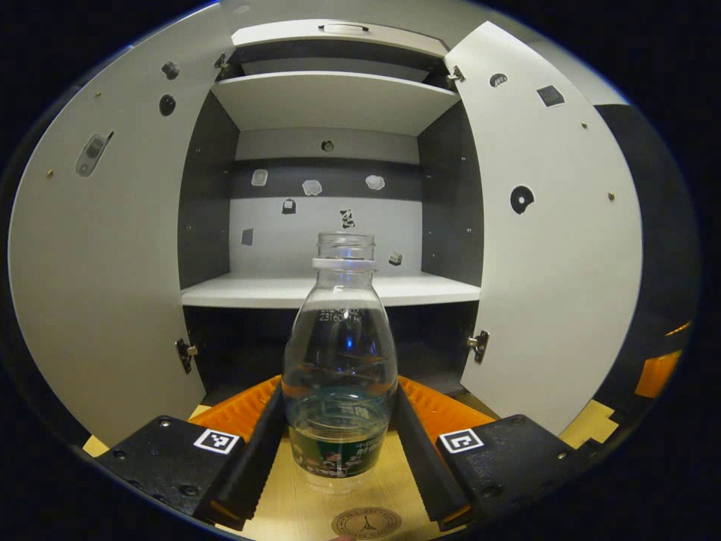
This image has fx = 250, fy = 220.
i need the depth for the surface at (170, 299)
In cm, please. approx. 23.0 centimeters
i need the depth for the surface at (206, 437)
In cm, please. approx. 5.3 centimeters
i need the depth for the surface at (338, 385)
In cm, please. approx. 9.5 centimeters
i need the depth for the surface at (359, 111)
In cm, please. approx. 44.4 centimeters
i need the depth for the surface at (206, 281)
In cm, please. approx. 38.2 centimeters
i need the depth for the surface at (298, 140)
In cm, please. approx. 51.5 centimeters
